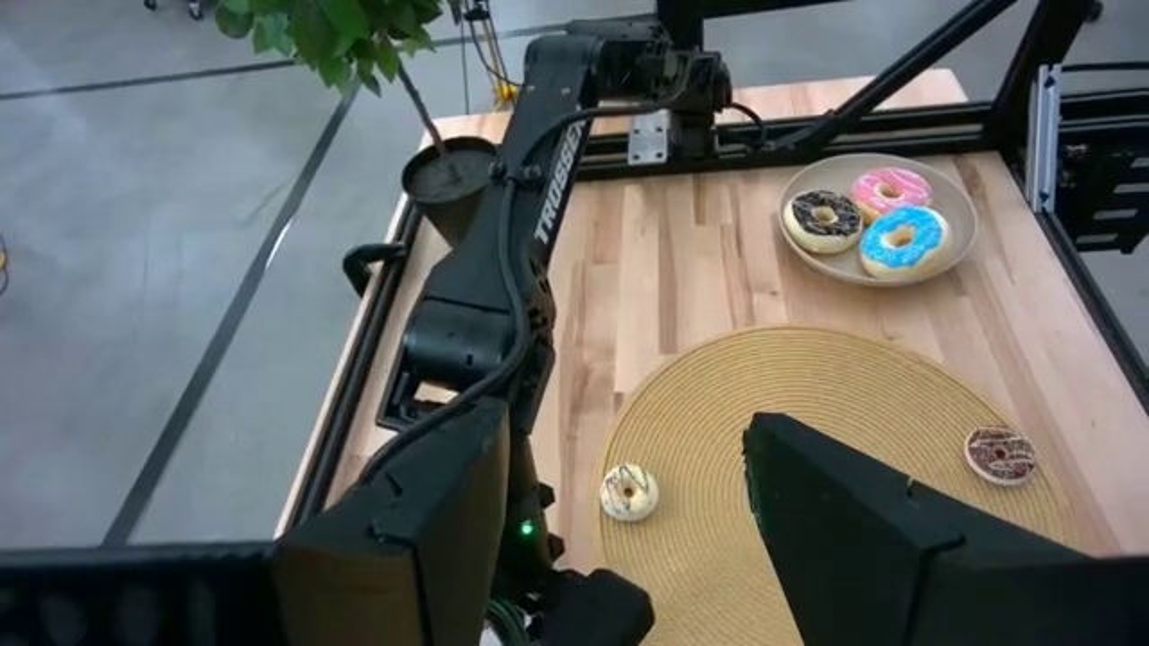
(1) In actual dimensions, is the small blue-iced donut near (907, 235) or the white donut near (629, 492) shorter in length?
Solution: The white donut.
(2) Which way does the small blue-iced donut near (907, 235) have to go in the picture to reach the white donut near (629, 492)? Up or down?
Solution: Down.
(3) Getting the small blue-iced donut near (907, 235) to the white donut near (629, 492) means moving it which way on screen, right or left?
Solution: Left.
